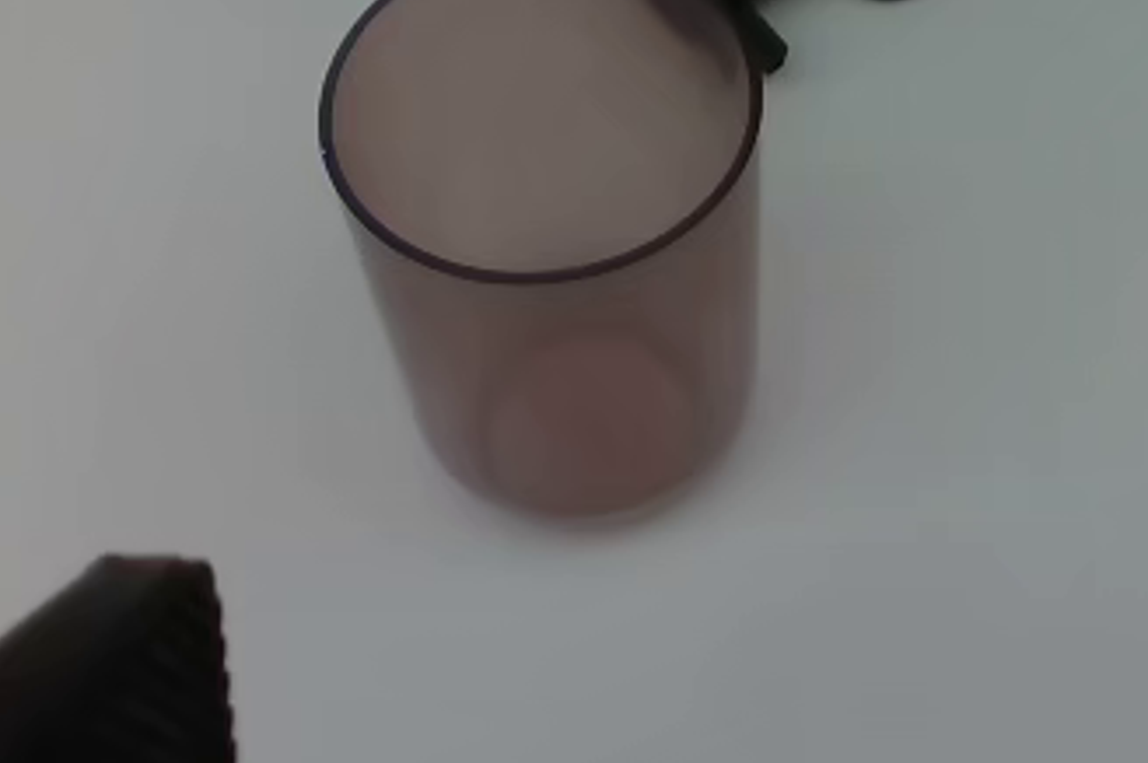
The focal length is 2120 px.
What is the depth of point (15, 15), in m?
0.469
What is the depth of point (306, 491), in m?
0.398
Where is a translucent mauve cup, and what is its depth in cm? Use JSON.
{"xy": [544, 103], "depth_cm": 37.6}
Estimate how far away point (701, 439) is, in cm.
38.5
